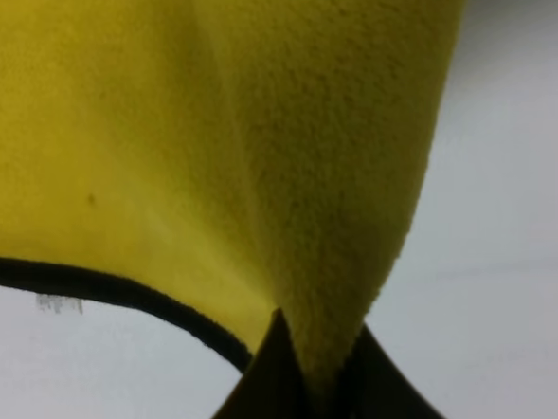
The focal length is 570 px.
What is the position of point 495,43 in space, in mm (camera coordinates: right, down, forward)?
(77, -59, 205)

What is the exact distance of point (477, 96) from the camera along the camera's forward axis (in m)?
0.21

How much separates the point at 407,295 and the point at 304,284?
150mm

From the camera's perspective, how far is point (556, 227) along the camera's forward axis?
0.23 metres

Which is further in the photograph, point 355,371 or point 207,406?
point 207,406

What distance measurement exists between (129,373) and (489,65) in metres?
0.20

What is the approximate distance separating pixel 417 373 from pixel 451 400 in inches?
0.78

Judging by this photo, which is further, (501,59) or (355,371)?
(501,59)

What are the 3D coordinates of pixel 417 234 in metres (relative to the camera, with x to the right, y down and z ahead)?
(0.056, 0.010, 0.233)

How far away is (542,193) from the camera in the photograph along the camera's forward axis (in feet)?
0.73

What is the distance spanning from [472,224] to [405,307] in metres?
0.05

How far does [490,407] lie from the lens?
10.11 inches

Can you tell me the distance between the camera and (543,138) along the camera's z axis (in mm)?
215

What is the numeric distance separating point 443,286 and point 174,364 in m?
0.12

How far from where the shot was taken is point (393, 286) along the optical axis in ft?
0.80

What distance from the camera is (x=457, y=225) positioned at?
0.23 metres

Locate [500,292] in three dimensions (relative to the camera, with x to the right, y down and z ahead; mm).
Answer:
(92, 34, 238)

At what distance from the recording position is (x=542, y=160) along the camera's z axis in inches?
8.56

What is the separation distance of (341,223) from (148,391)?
0.20 metres

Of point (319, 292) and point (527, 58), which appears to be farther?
point (527, 58)

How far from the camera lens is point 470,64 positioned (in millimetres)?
208
